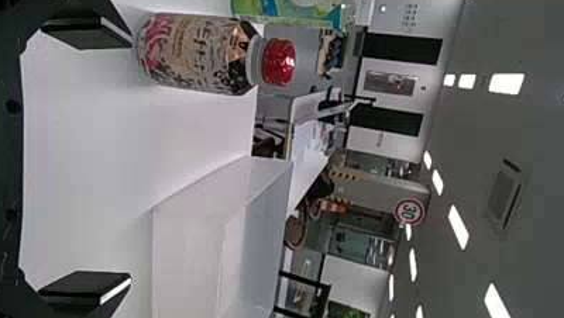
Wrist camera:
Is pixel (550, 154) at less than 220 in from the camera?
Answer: Yes.
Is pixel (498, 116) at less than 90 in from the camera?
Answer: No.
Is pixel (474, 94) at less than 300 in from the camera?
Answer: Yes.
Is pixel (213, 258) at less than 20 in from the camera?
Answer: Yes.
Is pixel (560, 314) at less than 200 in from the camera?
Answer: Yes.
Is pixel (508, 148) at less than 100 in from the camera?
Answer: No.
